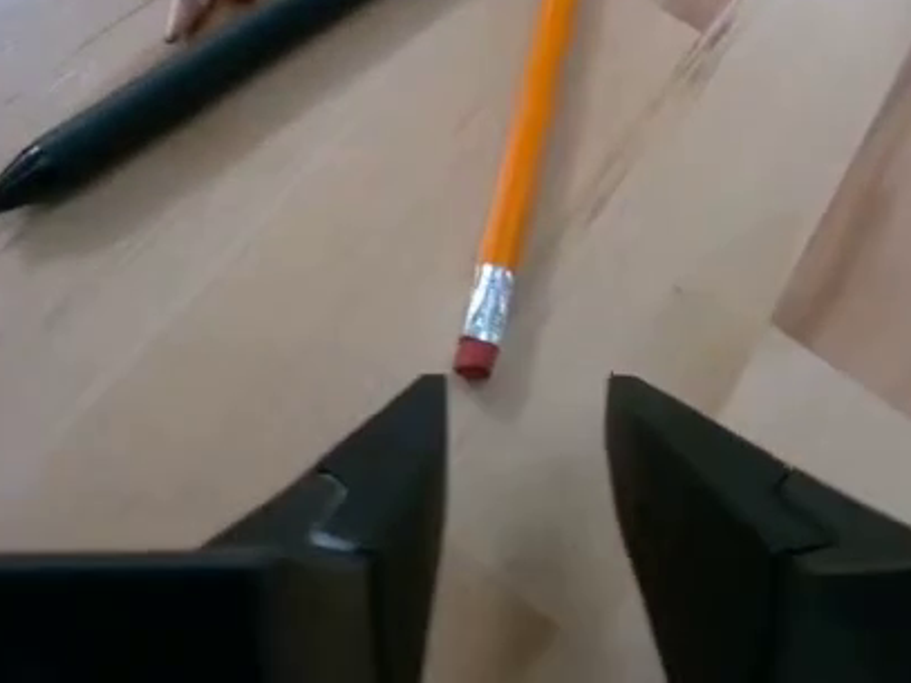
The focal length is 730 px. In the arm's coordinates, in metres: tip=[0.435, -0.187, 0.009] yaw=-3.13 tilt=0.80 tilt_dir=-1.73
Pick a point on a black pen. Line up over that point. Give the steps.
Black pen: at (298, 19)
Where the gripper would land: (511, 445)
Gap right in the image ≈ -0.045 m
Gap up in the image ≈ 0.084 m
Image right, in the arm's axes = (cos(yaw), sin(yaw)) = (cos(-3.13), sin(-3.13)) = (-1.000, -0.012)
Image up, in the arm's axes = (-sin(yaw), cos(yaw)) = (0.012, -1.000)
Move = gap right × image right + gap up × image up = -0.045 × (-1.000, -0.012) + 0.084 × (0.012, -1.000) = (0.046, -0.083) m
Goal = tip + move = (0.435, -0.187) + (0.046, -0.083) = (0.481, -0.270) m
Distance to move = √(0.046² + (-0.083)²) = 0.095 m
Already lined up (within 0.02 m)? 0.095 ≥ 0.02, so no
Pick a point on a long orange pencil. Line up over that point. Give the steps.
Long orange pencil: at (486, 316)
Where the gripper would land: (511, 445)
Gap right in the image ≈ -0.006 m
Gap up in the image ≈ 0.021 m
Image right, in the arm's axes = (cos(yaw), sin(yaw)) = (cos(-3.13), sin(-3.13)) = (-1.000, -0.012)
Image up, in the arm's axes = (-sin(yaw), cos(yaw)) = (0.012, -1.000)
Move = gap right × image right + gap up × image up = -0.006 × (-1.000, -0.012) + 0.021 × (0.012, -1.000) = (0.006, -0.021) m
Goal = tip + move = (0.435, -0.187) + (0.006, -0.021) = (0.441, -0.208) m
Distance to move = √(0.006² + (-0.021)²) = 0.022 m
Already lined up (within 0.02 m)? 0.022 ≥ 0.02, so no
